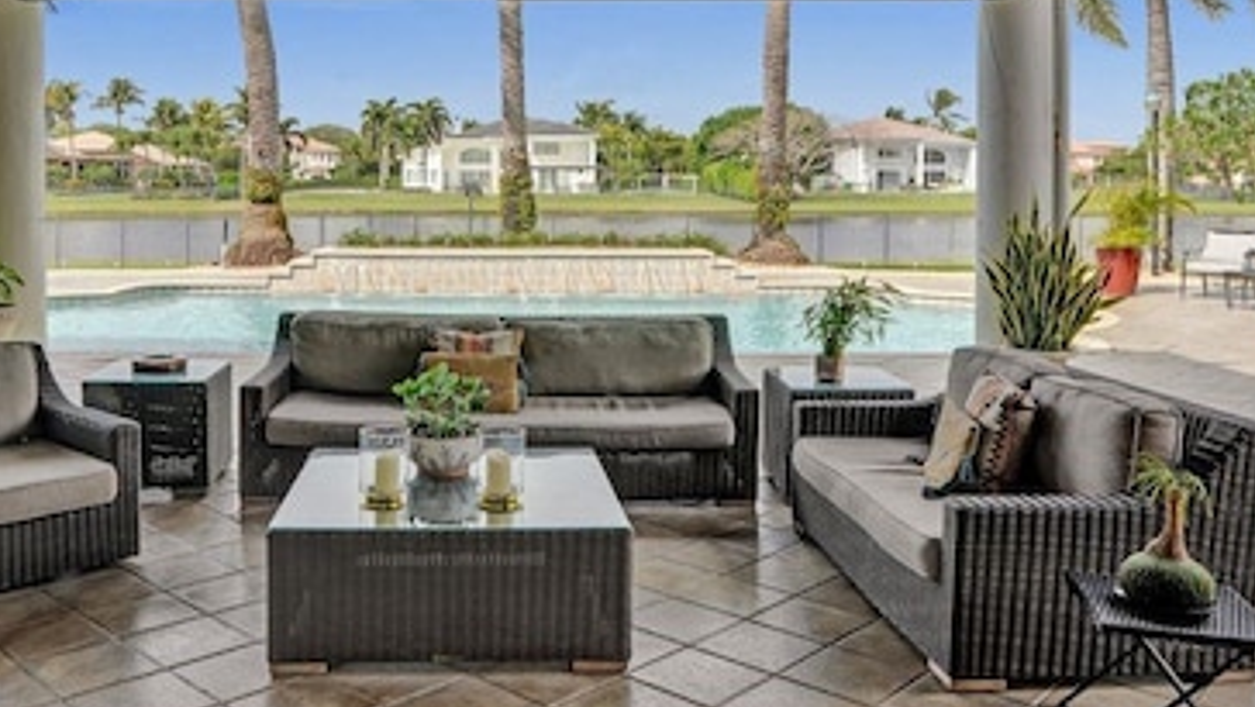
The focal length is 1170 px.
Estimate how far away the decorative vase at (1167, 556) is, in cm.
282.4
